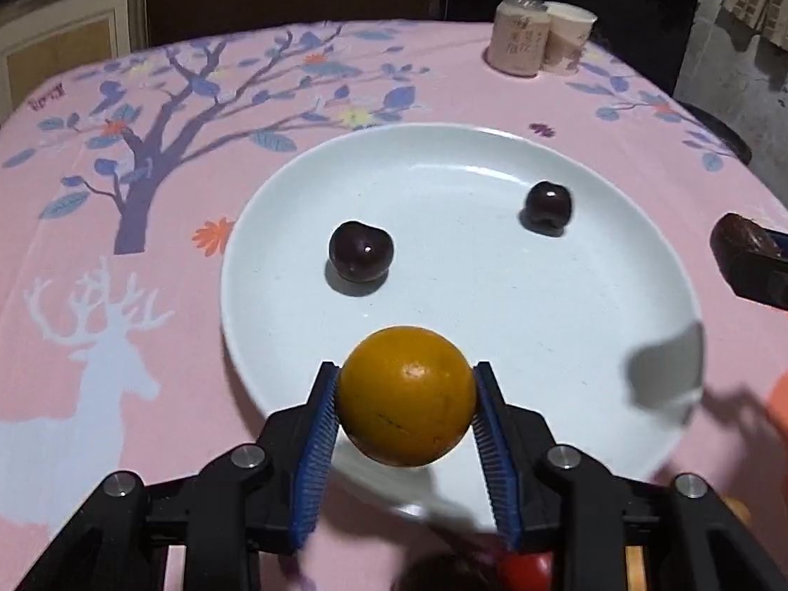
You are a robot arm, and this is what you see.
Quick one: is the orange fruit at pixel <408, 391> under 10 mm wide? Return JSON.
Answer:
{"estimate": false}
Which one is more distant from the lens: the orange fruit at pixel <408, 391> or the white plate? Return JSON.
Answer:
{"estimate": "white plate"}
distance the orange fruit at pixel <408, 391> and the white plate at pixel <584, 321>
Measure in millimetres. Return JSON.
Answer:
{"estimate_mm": 165}
